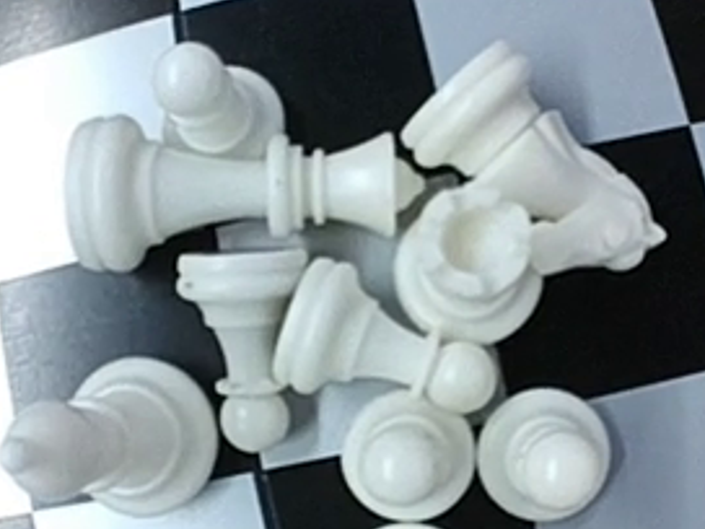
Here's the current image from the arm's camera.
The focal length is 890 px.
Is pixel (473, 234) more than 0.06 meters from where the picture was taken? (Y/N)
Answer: Y
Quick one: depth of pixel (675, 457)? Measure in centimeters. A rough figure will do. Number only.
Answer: 10
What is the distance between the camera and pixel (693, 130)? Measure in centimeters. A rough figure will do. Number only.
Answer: 11
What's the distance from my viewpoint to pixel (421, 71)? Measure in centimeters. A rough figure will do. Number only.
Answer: 11
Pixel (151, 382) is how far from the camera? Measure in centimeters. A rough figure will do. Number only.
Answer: 10
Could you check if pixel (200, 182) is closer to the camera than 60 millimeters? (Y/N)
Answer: N
